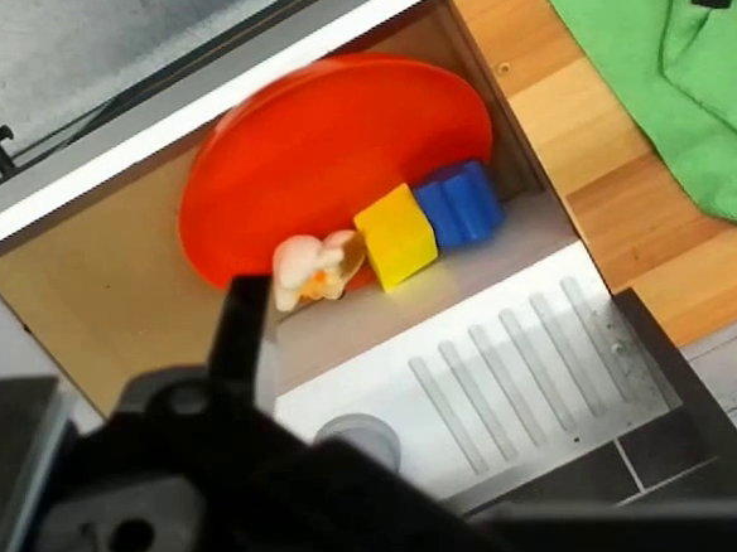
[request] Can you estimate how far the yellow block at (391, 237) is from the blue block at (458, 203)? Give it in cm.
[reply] 4.8
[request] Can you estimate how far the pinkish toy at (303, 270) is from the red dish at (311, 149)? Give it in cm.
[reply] 7.1
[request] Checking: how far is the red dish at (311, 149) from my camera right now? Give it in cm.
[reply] 51.9
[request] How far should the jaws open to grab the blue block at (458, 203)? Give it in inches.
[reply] 1.6
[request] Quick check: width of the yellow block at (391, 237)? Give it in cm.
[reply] 4.1
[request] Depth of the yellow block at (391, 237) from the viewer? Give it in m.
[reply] 0.549
